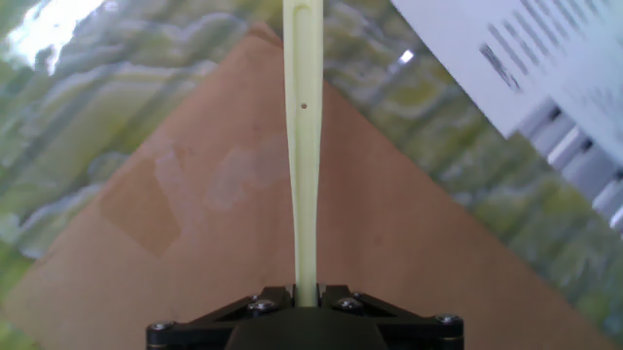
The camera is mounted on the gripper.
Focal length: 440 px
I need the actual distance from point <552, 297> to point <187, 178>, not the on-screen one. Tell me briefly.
The estimated distance from point <187, 178> to point <552, 297> is 30.7cm.
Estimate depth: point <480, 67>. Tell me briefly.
In camera coordinates, point <480, 67> has a depth of 35.0cm.
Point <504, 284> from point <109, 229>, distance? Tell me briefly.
Point <504, 284> and point <109, 229> are 30.9cm apart.
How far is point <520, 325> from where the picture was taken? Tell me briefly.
Point <520, 325> is at a depth of 35.9cm.
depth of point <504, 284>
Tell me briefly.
From the lens, point <504, 284> is about 35.6cm away.
